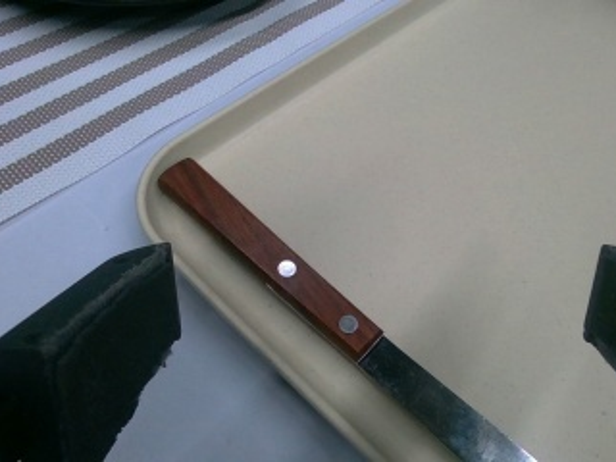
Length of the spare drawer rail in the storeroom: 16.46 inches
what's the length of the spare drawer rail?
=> 16.46 inches
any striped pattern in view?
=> Yes, there's a striped pattern at the upper left.
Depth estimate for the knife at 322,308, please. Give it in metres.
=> 0.14 meters.
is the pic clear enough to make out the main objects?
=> Yes, it's a bit soft and grainy, but the main objects are easy to make out.
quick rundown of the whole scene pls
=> A knife with a reddish-brown wooden handle lies along the edge of a beige tray. The tray is on a pale surface, with a striped brown and white mat at the upper left. Dark gripper fingers show at the left and right edges.
